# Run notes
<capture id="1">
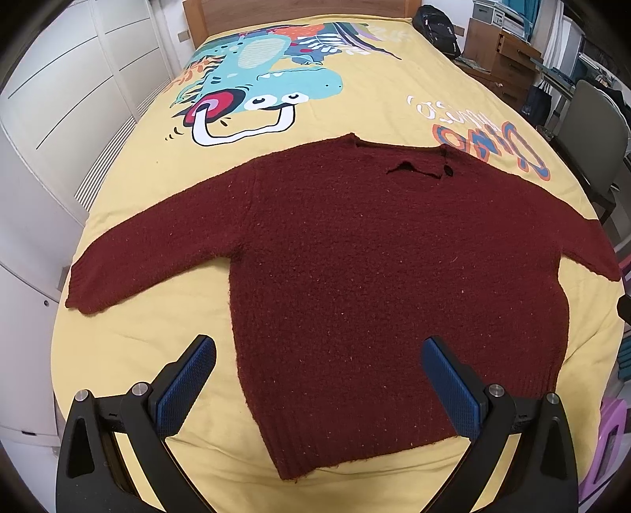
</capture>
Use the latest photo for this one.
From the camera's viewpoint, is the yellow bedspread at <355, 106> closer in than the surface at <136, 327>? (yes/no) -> No
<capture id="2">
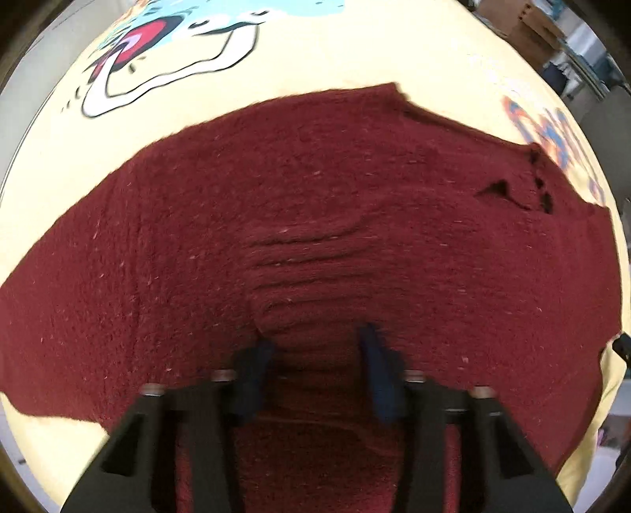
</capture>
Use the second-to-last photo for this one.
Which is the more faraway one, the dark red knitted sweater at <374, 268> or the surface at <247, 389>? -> dark red knitted sweater at <374, 268>
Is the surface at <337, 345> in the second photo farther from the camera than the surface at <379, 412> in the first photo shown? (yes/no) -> No
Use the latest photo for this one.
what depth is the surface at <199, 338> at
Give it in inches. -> 3.4
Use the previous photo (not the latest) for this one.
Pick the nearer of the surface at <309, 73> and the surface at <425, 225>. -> surface at <425, 225>
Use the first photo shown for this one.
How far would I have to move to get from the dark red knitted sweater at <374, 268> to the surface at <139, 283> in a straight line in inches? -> 13.4
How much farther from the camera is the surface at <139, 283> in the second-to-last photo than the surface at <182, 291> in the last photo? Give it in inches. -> 8.3
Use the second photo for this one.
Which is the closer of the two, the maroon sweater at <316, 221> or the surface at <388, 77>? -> maroon sweater at <316, 221>
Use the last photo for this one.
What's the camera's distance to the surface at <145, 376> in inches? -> 3.2
